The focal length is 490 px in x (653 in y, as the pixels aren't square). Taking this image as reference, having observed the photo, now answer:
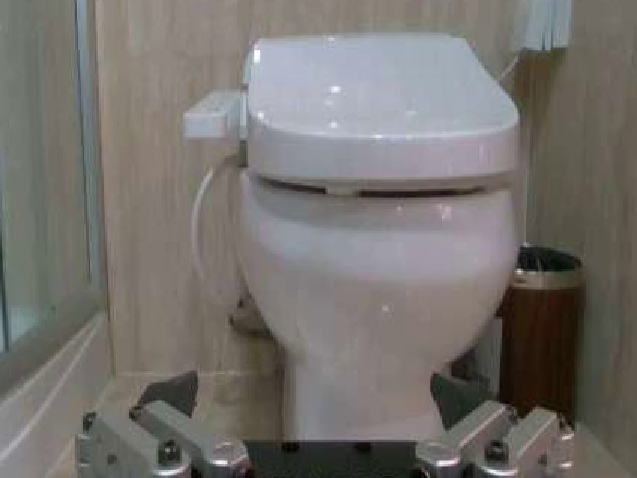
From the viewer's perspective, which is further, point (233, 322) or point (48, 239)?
point (233, 322)

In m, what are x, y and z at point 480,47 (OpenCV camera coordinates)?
(0.374, -0.336, 1.157)

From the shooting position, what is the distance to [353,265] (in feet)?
1.651

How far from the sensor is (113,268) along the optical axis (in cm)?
112.0

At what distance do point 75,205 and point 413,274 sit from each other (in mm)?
878

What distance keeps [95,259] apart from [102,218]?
7.3 cm

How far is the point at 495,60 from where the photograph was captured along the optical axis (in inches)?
45.73

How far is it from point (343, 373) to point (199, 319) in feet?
2.232

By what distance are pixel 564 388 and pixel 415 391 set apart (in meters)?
0.545

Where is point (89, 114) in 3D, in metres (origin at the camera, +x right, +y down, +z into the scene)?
(-0.526, -0.213, 1.082)

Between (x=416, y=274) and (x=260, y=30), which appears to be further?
(x=260, y=30)

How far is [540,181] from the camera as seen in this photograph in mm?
1141

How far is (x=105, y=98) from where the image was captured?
108.1 cm

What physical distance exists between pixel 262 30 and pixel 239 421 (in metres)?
0.651

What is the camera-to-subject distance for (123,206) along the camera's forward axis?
1106 millimetres

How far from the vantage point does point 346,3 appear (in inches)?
44.15

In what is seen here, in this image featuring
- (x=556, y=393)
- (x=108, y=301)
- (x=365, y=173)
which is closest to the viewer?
(x=365, y=173)

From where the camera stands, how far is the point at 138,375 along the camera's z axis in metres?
1.165

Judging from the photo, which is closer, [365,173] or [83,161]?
[365,173]

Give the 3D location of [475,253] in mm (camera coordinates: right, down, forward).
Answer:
(165, 11, 528)

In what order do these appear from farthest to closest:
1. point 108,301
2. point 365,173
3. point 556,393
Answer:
point 108,301 > point 556,393 > point 365,173

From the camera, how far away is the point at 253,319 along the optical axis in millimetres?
1168

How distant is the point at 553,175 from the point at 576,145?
3.21 inches
